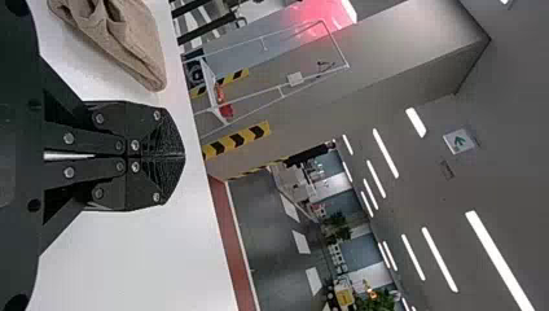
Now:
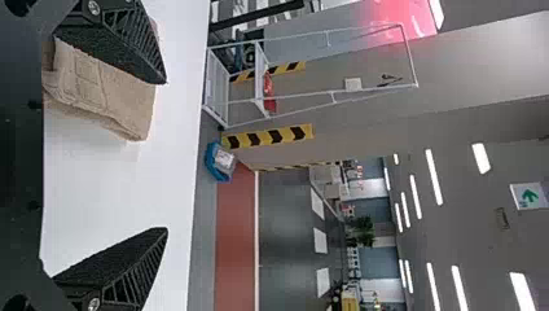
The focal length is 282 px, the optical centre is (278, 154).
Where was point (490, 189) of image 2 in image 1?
[431, 148]
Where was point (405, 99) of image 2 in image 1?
[342, 80]
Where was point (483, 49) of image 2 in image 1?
[391, 28]
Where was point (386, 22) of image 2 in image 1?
[310, 20]
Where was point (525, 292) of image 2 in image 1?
[478, 223]
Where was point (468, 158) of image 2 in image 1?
[407, 126]
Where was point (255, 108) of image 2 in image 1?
[213, 116]
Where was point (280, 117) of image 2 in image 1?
[237, 121]
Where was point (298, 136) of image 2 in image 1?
[258, 134]
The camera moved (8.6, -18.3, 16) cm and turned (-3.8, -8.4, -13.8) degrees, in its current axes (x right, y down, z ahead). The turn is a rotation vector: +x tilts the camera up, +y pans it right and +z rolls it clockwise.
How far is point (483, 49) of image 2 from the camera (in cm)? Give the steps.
In image 1: (391, 28)
Lens distortion: small
With the camera's turn undone = (391, 28) rotated by (3.8, 8.4, 13.8) degrees = (480, 33)
Shift in y = 33 − 49 = -16 px
Pixels from centre = 33 − 154 = -121 px
Depth = (focal length × move down − pixels from centre × move ahead) ÷ shift = (282 × (-18.3) − (-121) × 16) ÷ (-16) = (-5160.6 − (-1936)) ÷ (-16) = -3224.6 ÷ (-16) = 201.5 cm
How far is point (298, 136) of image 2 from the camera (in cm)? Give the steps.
In image 1: (258, 134)
Lens distortion: small
With the camera's turn undone = (258, 134) rotated by (3.8, 8.4, 13.8) degrees = (307, 116)
Shift in y = 116 − 136 = -20 px
Pixels from centre = 116 − 154 = -38 px
Depth = (focal length × move down − pixels from centre × move ahead) ÷ shift = (282 × (-18.3) − (-38) × 16) ÷ (-20) = (-5160.6 − (-608)) ÷ (-20) = -4552.6 ÷ (-20) = 227.6 cm
